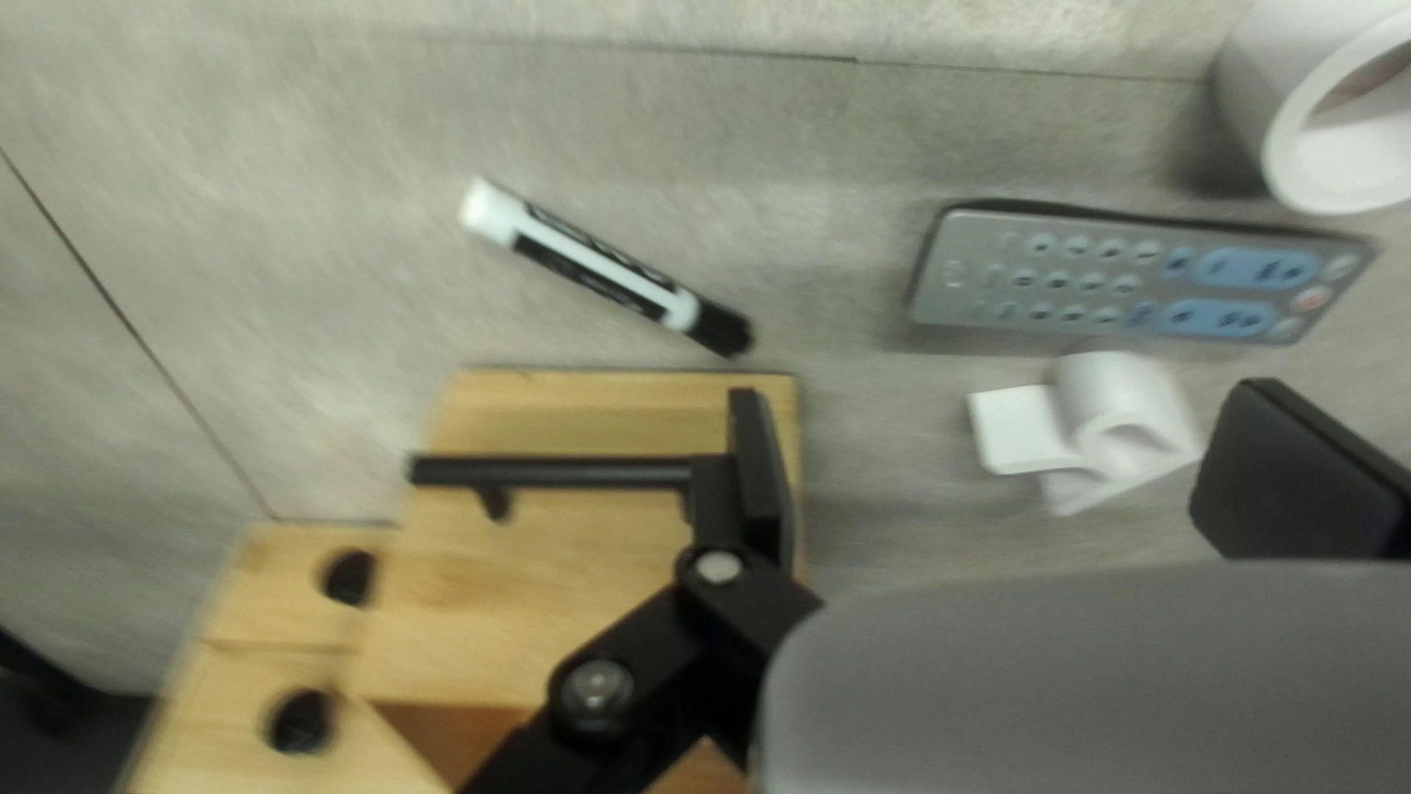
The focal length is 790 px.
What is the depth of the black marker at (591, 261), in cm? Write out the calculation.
Real size ≈ 12.2 cm
Opposite edges: (465, 198), (751, 342)
Size in pixels = √((751 − 465)² + (342 − 198)²) = 320 px
Depth = focal length × real size / size in pixels = 790 × 12.2 / 320 = 30.1 cm
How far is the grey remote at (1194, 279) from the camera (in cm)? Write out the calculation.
Real size ≈ 15.0 cm
Opposite edges: (924, 259), (1344, 291)
Size in pixels = √((1344 − 924)² + (291 − 259)²) = 421 px
Depth = focal length × real size / size in pixels = 790 × 15.0 / 421 = 28.1 cm
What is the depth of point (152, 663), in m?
0.676
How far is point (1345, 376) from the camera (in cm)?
33.1
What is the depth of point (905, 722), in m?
0.073
